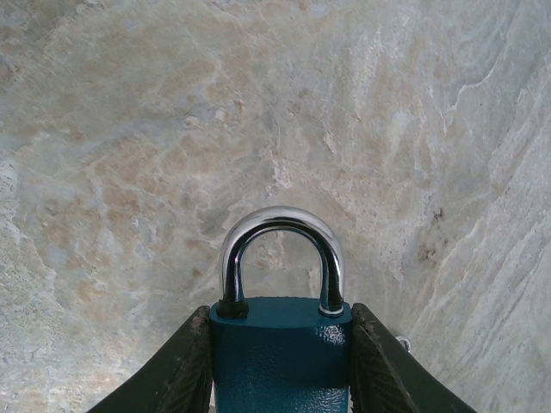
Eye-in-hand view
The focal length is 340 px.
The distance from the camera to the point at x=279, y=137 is twenty centimetres.
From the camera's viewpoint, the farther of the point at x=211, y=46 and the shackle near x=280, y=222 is the point at x=211, y=46.
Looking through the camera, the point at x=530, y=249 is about thirty-four centimetres away.
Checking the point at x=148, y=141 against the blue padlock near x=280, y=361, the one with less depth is the blue padlock near x=280, y=361.
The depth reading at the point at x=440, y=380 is thirty centimetres.
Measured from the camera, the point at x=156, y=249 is eighteen centimetres away.
